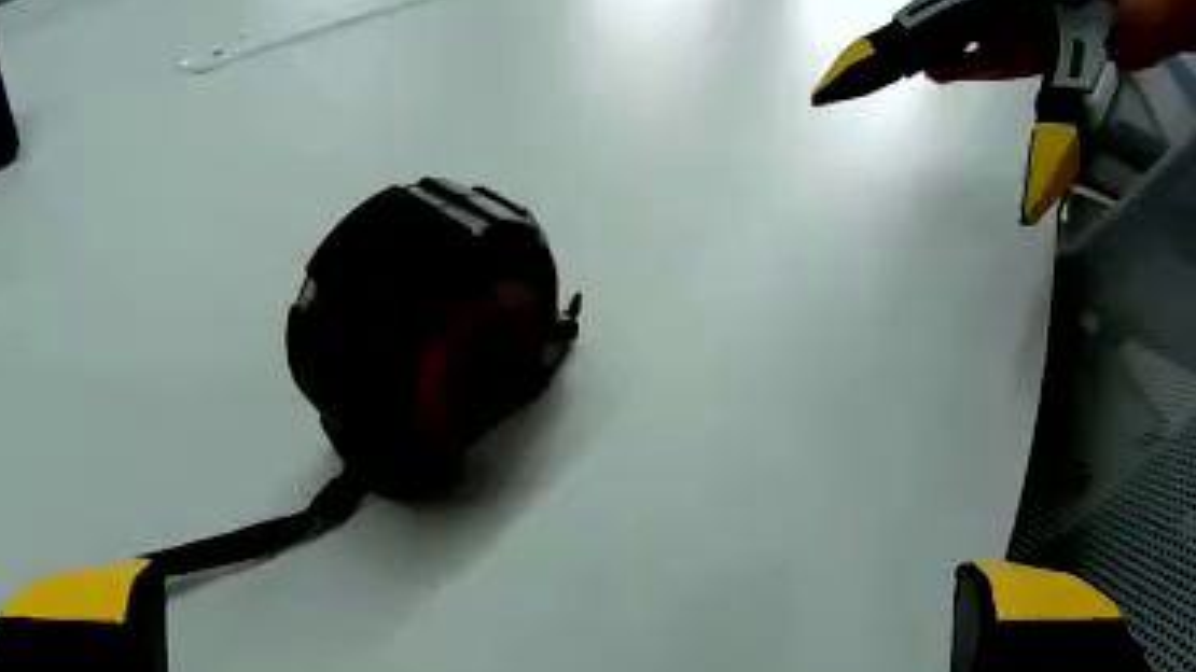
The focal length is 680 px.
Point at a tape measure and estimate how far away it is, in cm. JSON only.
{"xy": [431, 327], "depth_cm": 17.0}
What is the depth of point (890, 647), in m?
0.176
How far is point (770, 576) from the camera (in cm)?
19.9
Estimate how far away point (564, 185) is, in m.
0.376
